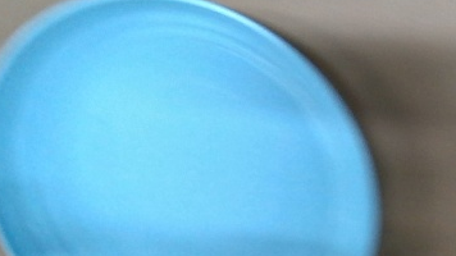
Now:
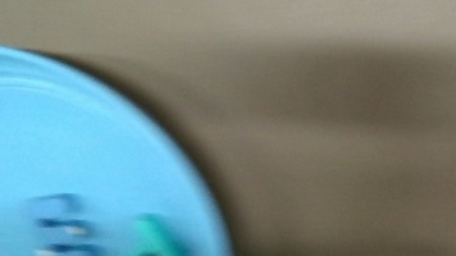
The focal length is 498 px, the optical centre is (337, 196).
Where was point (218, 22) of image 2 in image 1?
out of view
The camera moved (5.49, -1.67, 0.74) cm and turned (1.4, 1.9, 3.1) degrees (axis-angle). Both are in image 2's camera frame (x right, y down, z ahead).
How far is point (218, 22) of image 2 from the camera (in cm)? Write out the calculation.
Same point in image 1: out of view, so can't triangulate
Depth by eye ≈ 21.1 cm
